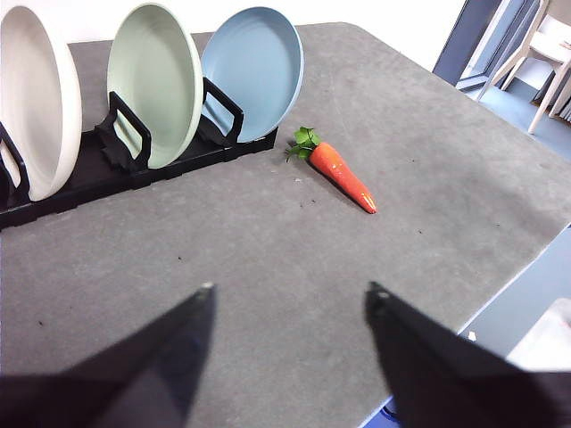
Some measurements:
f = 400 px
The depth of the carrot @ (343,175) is 612 millimeters.
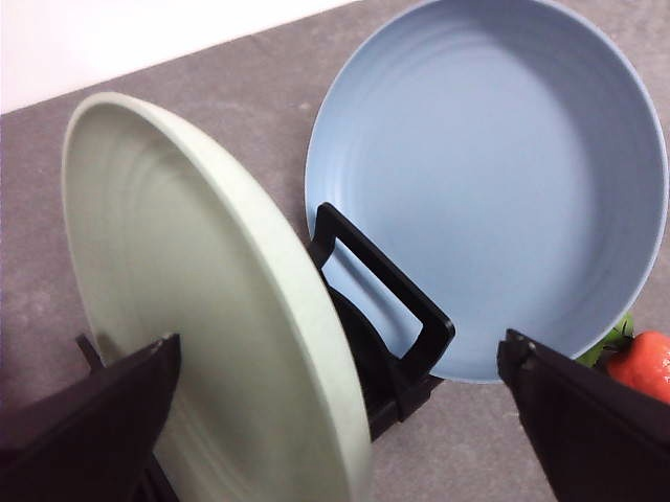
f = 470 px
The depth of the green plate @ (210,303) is 181 millimeters.
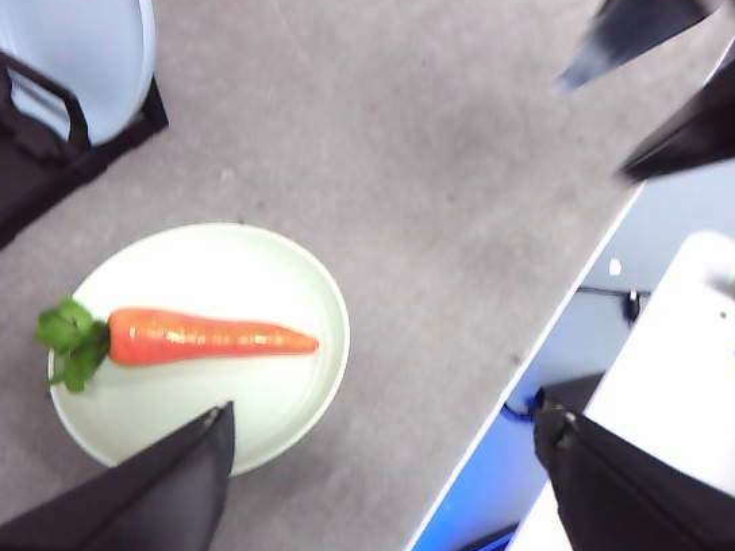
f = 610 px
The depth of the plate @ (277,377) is 436 millimeters.
